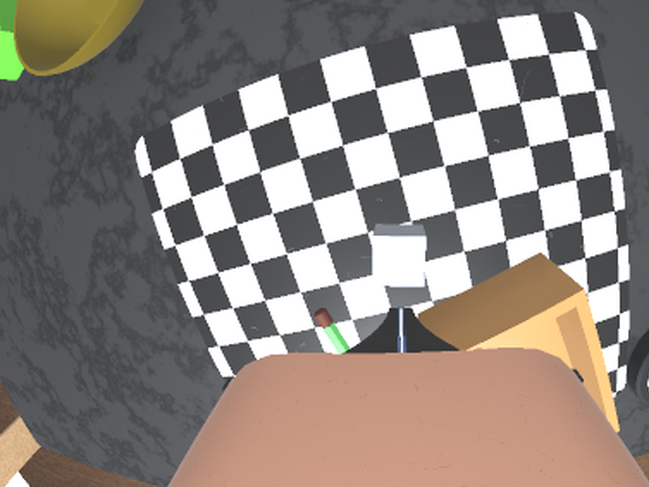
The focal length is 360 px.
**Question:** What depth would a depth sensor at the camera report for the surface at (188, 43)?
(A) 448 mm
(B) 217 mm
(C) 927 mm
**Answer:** (B) 217 mm

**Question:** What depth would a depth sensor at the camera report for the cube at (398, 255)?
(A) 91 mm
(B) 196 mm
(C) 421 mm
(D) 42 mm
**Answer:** (B) 196 mm

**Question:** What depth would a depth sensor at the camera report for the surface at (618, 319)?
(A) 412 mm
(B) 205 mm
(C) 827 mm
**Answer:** (B) 205 mm

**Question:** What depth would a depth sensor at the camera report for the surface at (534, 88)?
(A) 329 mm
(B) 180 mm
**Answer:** (B) 180 mm

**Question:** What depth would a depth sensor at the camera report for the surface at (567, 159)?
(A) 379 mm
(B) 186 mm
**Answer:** (B) 186 mm

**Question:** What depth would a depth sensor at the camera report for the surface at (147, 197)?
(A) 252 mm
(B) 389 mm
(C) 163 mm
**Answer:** (A) 252 mm

